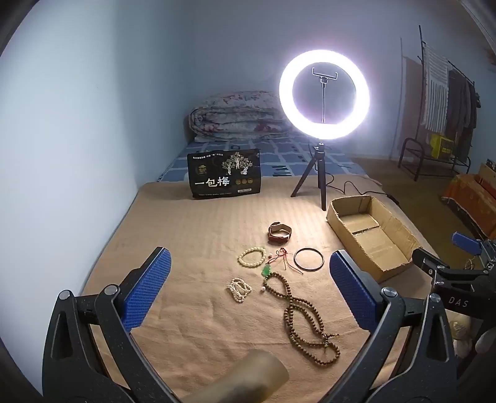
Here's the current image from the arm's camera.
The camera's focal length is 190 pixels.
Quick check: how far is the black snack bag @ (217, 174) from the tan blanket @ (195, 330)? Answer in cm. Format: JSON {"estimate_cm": 45.7}
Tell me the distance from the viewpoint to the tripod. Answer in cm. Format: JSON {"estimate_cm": 54.1}
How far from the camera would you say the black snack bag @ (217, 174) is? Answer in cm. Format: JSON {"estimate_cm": 60.3}
